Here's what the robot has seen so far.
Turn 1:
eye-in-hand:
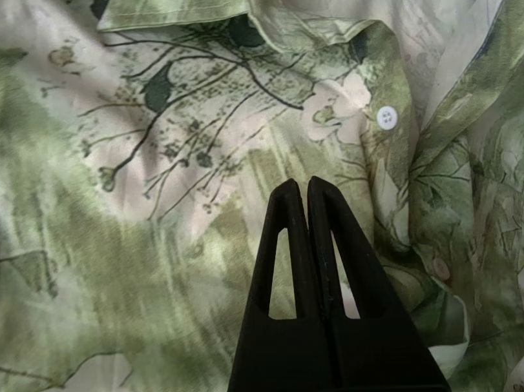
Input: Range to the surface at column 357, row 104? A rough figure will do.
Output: about 0.23 meters
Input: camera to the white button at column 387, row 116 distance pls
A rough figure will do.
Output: about 0.22 meters
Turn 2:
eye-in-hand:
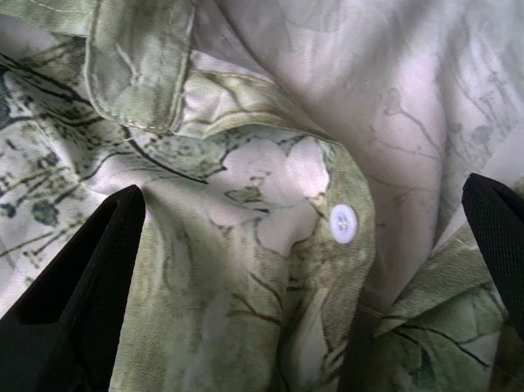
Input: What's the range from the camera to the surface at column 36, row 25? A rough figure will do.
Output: about 0.13 meters
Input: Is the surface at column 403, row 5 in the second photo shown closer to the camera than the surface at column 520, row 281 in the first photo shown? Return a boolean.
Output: true
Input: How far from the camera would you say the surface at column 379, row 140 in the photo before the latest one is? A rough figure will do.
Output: about 0.22 meters
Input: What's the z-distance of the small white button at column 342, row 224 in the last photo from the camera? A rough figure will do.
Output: about 0.12 meters
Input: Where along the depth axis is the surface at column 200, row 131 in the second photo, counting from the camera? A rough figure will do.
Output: about 0.12 meters
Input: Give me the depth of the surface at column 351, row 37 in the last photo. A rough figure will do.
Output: about 0.17 meters
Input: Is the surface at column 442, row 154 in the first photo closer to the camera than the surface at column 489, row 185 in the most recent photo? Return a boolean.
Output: false
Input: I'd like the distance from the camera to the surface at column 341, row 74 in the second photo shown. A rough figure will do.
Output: about 0.16 meters
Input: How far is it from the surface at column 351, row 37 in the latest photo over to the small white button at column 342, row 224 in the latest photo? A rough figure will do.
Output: about 0.08 meters
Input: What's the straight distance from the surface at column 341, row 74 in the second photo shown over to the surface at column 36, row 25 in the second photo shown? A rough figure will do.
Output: about 0.10 meters
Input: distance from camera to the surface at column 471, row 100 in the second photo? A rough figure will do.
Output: about 0.17 meters
